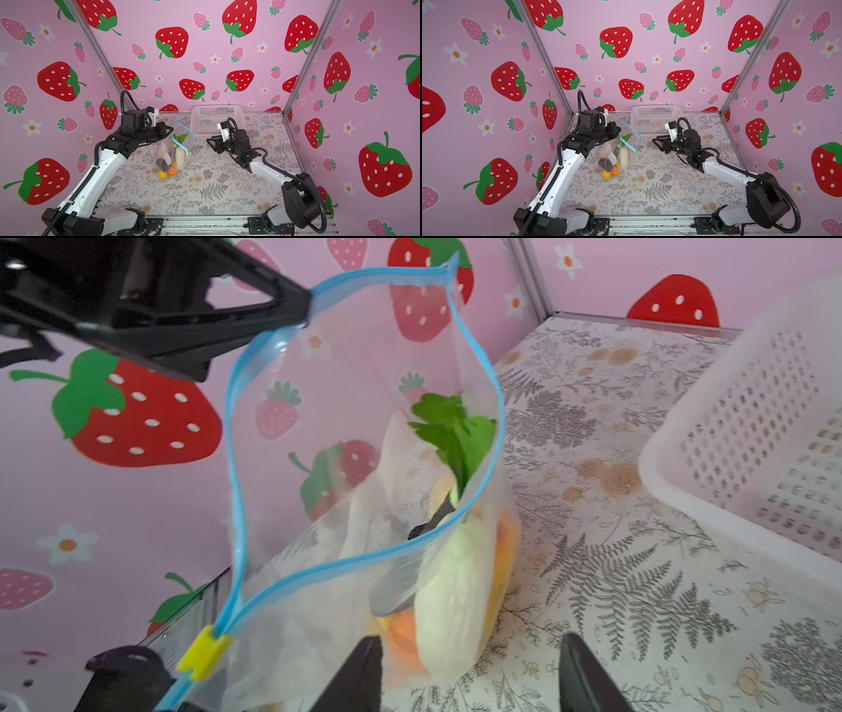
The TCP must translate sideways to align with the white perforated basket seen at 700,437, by 18 cm right.
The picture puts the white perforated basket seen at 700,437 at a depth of 30 cm.
